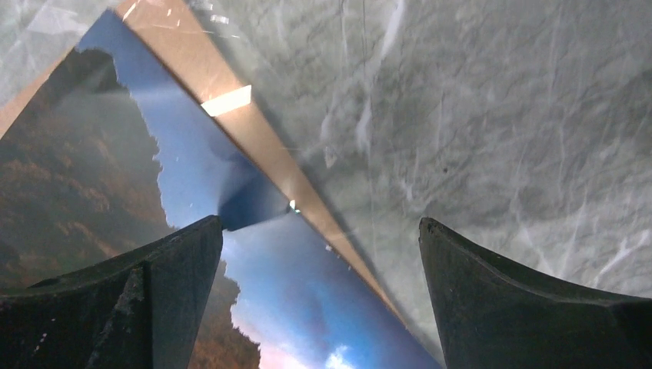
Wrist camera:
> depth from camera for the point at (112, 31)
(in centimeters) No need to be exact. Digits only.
13
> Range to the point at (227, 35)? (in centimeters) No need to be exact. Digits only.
13
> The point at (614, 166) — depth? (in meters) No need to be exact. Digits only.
0.13
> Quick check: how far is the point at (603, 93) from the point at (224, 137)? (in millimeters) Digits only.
150
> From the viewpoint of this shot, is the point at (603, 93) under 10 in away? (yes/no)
Yes
